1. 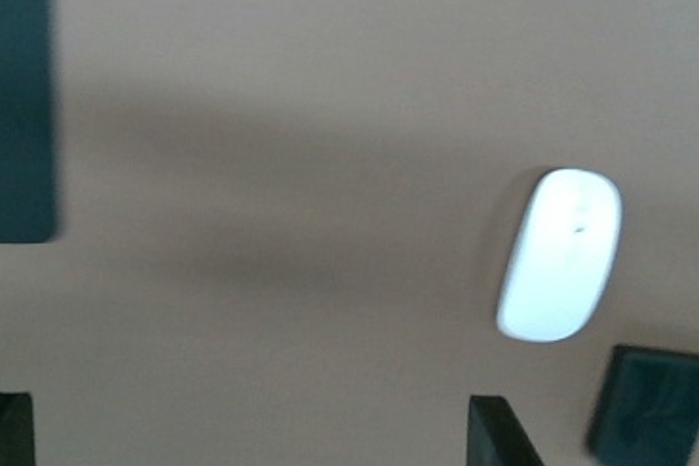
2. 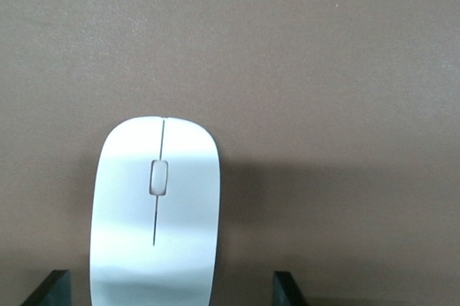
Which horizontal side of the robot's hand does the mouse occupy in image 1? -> right
